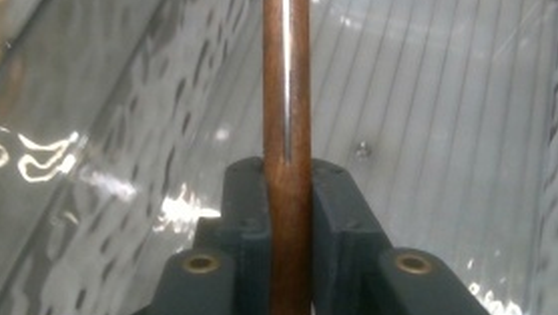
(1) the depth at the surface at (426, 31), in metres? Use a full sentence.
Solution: The depth of the surface at (426, 31) is 0.224 metres.
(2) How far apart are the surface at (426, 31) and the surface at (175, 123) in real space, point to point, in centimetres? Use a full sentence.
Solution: In the real scene, the surface at (426, 31) and the surface at (175, 123) are separated by 13.4 centimetres, point to point.
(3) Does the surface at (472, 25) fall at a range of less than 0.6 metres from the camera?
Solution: yes
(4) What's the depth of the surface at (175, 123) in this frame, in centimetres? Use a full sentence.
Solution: Looking through the camera, the surface at (175, 123) is about 17.2 centimetres away.
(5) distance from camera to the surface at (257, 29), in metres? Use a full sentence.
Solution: The distance between the lens and the surface at (257, 29) is 0.220 metres.
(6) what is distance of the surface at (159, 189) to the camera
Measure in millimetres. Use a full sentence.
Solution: Looking through the camera, the surface at (159, 189) is about 179 millimetres away.
